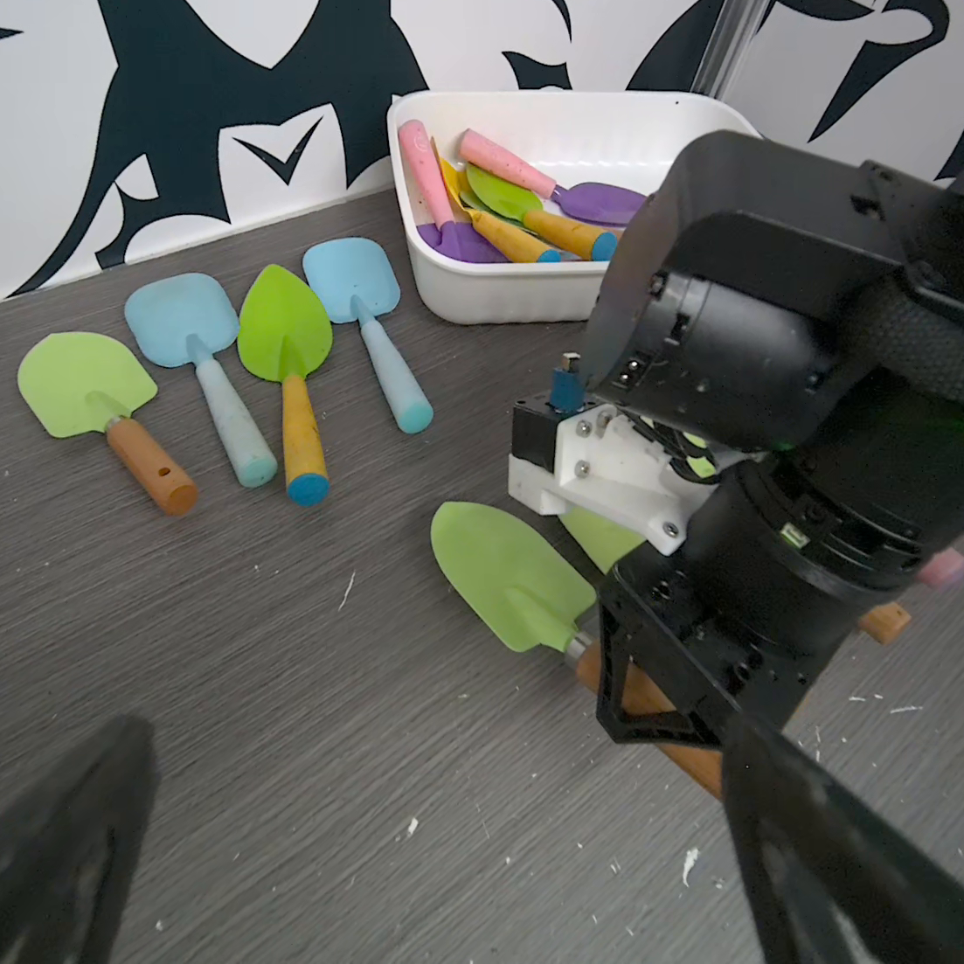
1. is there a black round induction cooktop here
no
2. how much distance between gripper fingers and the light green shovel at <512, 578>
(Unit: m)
0.243 meters
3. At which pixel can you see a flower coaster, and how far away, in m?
The camera can't see the flower coaster from here.
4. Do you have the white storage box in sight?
yes
